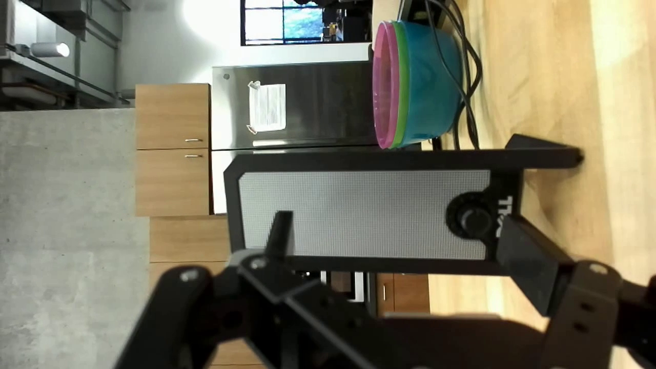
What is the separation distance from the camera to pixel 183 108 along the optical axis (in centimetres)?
234.4

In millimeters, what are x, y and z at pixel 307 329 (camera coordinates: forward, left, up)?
(86, 5, -33)

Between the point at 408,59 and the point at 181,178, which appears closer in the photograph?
the point at 408,59

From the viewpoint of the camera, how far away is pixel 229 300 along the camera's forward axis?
0.359 feet

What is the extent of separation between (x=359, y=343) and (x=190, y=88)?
8.241ft

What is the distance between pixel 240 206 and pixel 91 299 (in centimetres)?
312.1

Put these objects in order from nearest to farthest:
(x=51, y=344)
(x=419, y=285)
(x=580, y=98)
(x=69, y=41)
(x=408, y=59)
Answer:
1. (x=580, y=98)
2. (x=408, y=59)
3. (x=419, y=285)
4. (x=51, y=344)
5. (x=69, y=41)

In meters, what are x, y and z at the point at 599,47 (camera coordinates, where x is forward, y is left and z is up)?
(0.163, -0.117, 0.059)

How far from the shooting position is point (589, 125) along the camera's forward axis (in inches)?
6.74

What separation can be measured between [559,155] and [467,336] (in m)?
0.122

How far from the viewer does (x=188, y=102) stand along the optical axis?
7.691 feet

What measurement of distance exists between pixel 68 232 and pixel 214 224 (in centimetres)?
126.0

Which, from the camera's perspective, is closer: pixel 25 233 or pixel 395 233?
pixel 395 233

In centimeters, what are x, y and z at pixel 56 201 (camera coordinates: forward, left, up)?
(280.7, 203.2, -12.8)

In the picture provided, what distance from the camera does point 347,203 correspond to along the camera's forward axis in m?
0.186

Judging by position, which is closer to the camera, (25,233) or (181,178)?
(181,178)

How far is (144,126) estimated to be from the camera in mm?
2359

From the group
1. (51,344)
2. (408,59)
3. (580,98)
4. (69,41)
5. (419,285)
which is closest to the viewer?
(580,98)

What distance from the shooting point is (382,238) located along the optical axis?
0.618ft

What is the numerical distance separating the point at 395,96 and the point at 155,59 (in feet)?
15.122

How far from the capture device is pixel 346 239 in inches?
7.50

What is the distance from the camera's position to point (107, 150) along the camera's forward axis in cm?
284.1

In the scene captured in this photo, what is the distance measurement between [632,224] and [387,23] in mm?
254
